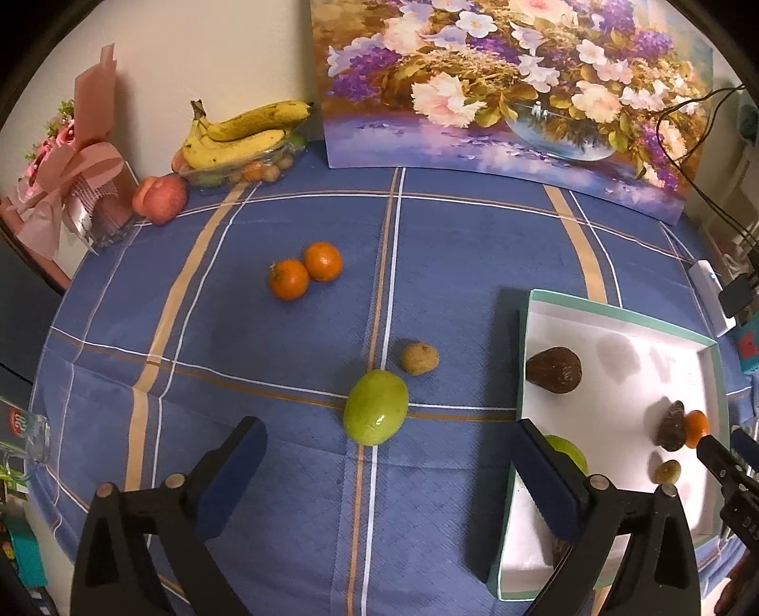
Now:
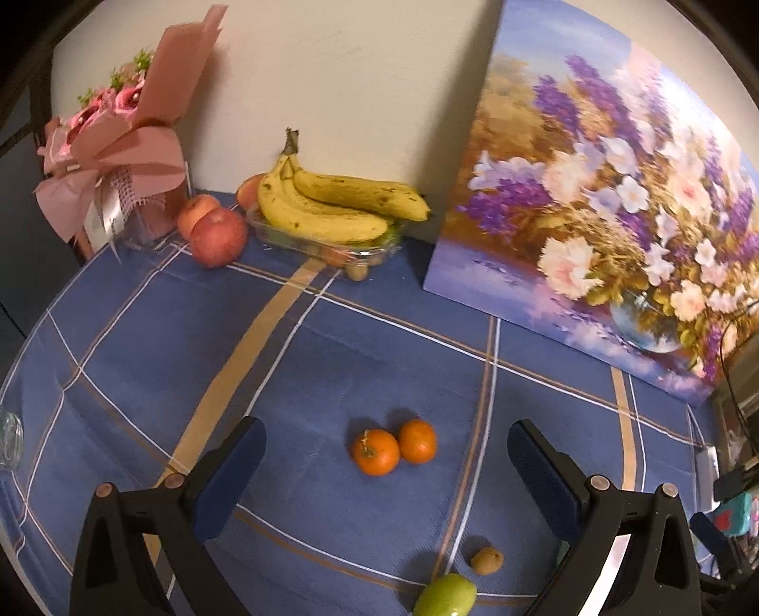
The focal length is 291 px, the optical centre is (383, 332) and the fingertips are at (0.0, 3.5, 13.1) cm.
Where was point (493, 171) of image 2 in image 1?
[341, 56]
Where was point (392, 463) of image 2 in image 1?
[301, 283]
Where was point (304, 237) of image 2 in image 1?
[223, 166]
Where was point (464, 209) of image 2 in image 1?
[332, 93]
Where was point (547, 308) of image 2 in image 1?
[443, 143]
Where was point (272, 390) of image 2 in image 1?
[213, 273]
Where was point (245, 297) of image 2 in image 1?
[190, 228]
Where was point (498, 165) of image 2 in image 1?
[344, 50]
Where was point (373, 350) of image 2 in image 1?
[288, 217]
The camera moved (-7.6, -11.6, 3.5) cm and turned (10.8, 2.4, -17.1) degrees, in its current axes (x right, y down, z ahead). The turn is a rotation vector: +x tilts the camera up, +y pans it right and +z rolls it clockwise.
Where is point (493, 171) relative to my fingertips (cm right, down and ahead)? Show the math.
Same point in image 1: (341, 56)
Lens distortion: significant, but it mostly cancels in the depth
With the camera's turn undone = (341, 56) rotated by (-10.8, -2.4, 17.1) degrees = (400, 143)
Parallax in x = 400 - 493 = -93 px
Pixels from centre = 400 - 383 = 17 px
Depth = (focal length * move right - pixels from centre * move ahead) / parallax = (291 * (-7.6) - 17 * 3.5) / (-93) = (-2211.6 - 59.5) / (-93) = -2271.1 / (-93) = 24.4 cm
Right of the camera ≈ 11.0 cm
Down from the camera ≈ -16.1 cm
From the fingertips = (right, down, depth) - fingertips = (11.0, -16.1, 24.4) - (0.0, 3.5, 13.1) = (11.0, -19.6, 11.3) cm
Between the fingers? no
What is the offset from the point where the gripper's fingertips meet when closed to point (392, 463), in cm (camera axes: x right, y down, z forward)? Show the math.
Same point in image 1: (301, 283)
Lens distortion: too large to triangulate
Depth by eye ≈ 19.9 cm
Right of the camera ≈ 0.6 cm
Down from the camera ≈ 9.6 cm
From the fingertips = (right, down, depth) - fingertips = (0.6, 9.6, 19.9) - (0.0, 3.5, 13.1) = (0.6, 6.1, 6.8) cm
Between the fingers? no
